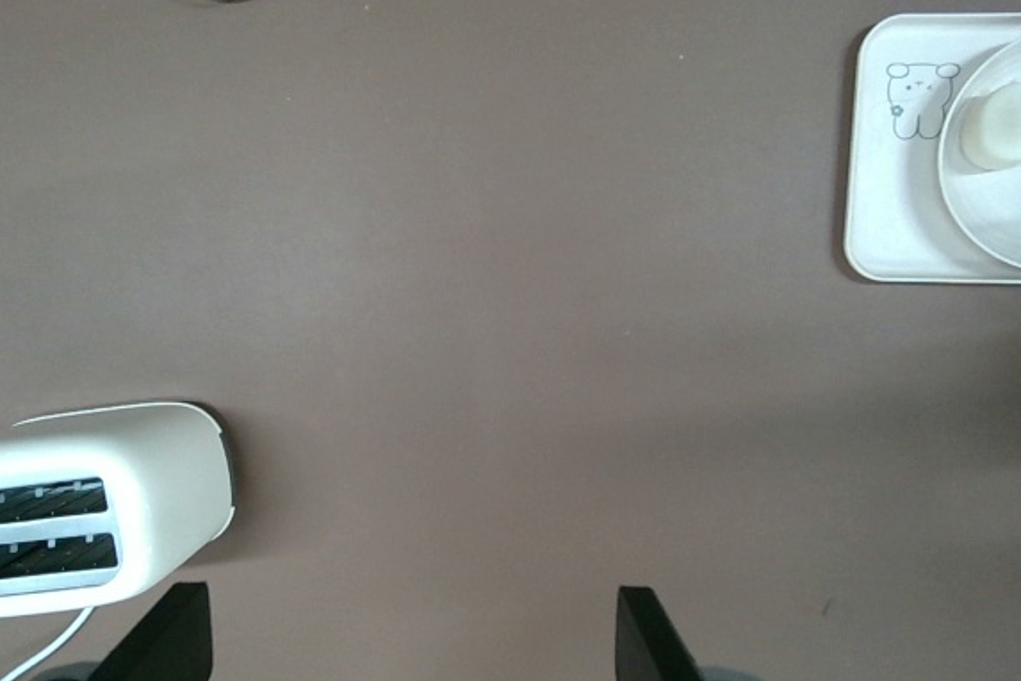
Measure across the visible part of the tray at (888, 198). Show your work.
Physical size: about 22.0 cm
Edges: (932, 15), (932, 280)
Size in the image = 280 - 15 = 265 px
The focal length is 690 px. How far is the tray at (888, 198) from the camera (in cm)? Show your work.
Depth = focal length * physical size / size in the image = 690 * 22.0 / 265 = 57.3 cm
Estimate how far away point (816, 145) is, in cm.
58.9
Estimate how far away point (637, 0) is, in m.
0.586
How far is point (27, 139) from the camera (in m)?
0.625
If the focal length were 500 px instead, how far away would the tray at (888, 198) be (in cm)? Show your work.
Depth = focal length * physical size / size in the image = 500 * 22.0 / 265 = 41.5 cm
